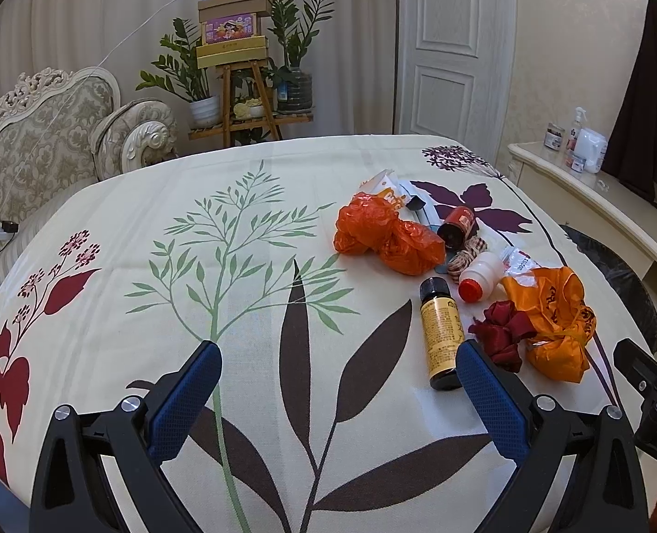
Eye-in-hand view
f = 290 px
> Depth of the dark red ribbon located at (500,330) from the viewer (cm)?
13.2 centimeters
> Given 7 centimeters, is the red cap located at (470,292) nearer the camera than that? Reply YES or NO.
NO
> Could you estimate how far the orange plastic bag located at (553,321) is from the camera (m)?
0.135 meters
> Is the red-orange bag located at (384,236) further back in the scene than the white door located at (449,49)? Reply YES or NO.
NO
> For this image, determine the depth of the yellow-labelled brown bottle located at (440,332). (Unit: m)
0.143 meters
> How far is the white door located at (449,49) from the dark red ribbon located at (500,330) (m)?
1.899 meters
